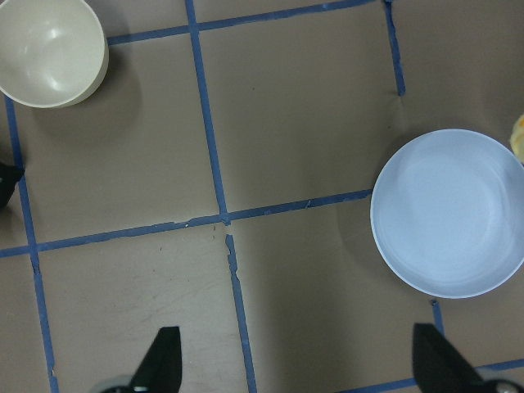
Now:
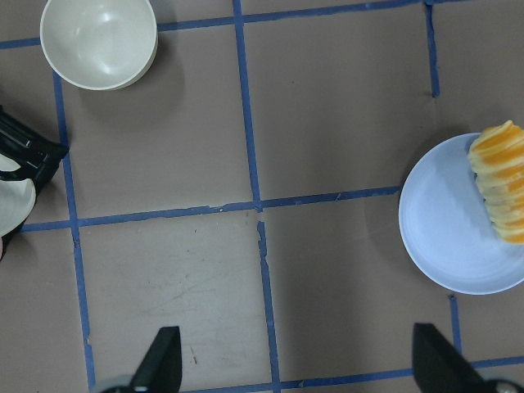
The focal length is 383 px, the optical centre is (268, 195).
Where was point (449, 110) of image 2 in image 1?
[416, 108]
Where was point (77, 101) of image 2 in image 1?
[30, 121]
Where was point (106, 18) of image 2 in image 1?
[54, 34]
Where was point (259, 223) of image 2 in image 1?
[227, 236]
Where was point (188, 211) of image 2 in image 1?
[152, 229]
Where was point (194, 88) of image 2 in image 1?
[151, 101]
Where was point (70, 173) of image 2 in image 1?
[26, 197]
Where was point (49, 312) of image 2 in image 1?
[10, 344]
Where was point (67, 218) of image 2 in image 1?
[25, 243]
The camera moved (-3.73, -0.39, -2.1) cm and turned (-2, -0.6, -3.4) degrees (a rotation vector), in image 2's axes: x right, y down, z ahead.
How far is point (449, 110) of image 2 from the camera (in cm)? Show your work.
In image 1: (416, 108)
Lens distortion: small
With the camera's turn undone = (416, 108) rotated by (2, 0.6, 3.4) degrees = (427, 103)
Parallax in x = 427 - 449 = -22 px
Pixels from centre = 427 - 268 = 159 px
Depth = (focal length · move right - pixels from centre · move ahead) / parallax = (383 · (-3.73) - 159 · (-2.1)) / (-22) = (-1428.59 - (-333.9)) / (-22) = -1094.69 / (-22) = 49.8 cm
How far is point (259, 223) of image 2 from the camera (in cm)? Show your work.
In image 1: (227, 236)
Lens distortion: small
With the camera's turn undone = (227, 236) rotated by (2, 0.6, 3.4) degrees = (229, 220)
Parallax in x = 229 - 259 = -30 px
Pixels from centre = 229 - 268 = -39 px
Depth = (focal length · move right - pixels from centre · move ahead) / parallax = (383 · (-3.73) - (-39) · (-2.1)) / (-30) = (-1428.59 - 81.9) / (-30) = -1510.49 / (-30) = 50.3 cm
